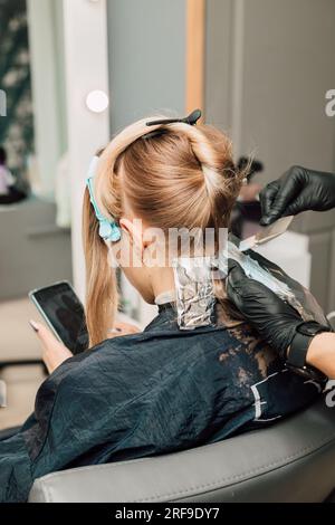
Please tell me whether the smartphone @ 63,314 or the light blue hair clip @ 104,222 is farther from the camera.
The smartphone lies farther out.
Please tell me whether the surface at 197,418 or the surface at 68,120 is farther from the camera.
The surface at 68,120 lies farther out.
Please tell me whether the black latex glove @ 262,309 or the surface at 107,17 is farther from the camera.
The surface at 107,17 lies farther out.
Give me the range from the camera to the black hair clip @ 175,121. Report lengths in m.
Maybe 1.24 meters.
I want to know how far the surface at 91,438 is from the camera. Report lengths in m.
Close to 1.15 meters.
